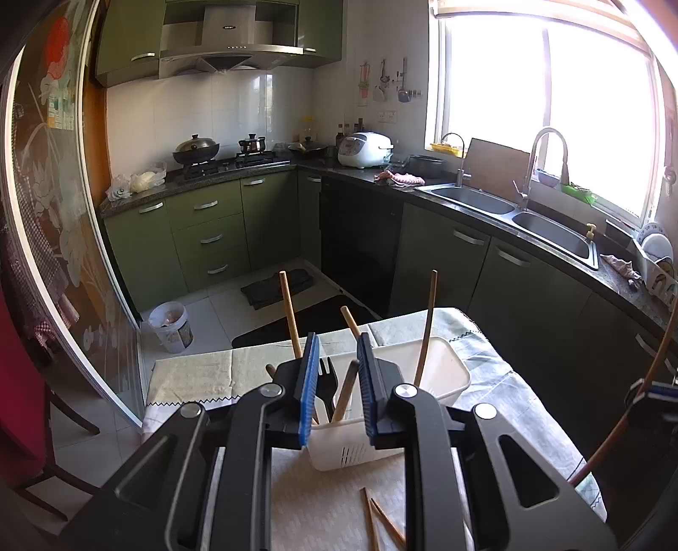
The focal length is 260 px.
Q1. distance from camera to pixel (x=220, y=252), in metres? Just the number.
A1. 1.546

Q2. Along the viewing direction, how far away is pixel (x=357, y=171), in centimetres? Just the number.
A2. 131.1

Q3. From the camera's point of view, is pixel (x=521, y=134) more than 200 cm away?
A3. no

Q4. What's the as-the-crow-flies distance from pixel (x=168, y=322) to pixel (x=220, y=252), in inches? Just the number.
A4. 22.0

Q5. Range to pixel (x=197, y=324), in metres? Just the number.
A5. 1.429

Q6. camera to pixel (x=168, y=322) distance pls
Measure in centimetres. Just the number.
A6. 124.7

